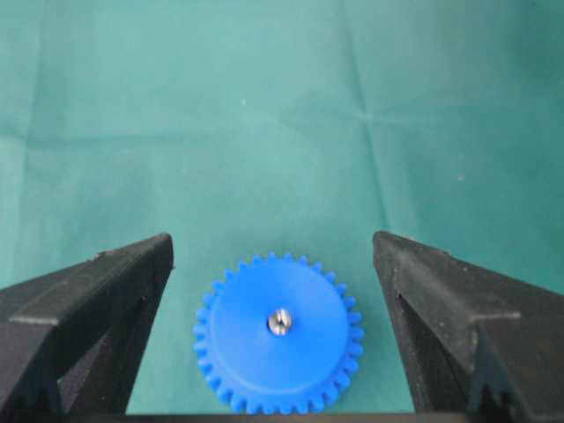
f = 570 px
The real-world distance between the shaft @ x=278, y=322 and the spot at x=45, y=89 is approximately 25.0 cm.
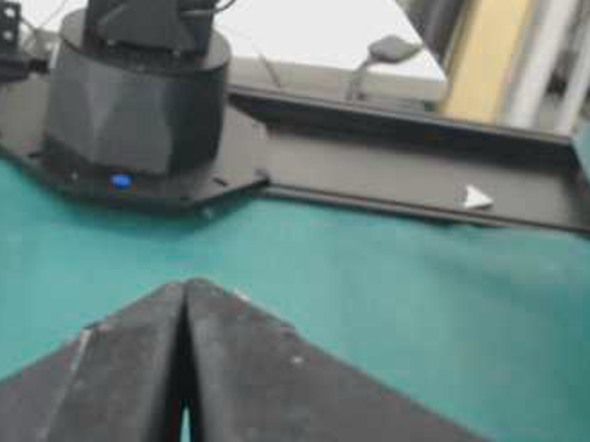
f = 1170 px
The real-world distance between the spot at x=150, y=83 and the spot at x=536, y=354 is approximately 28.9 cm.
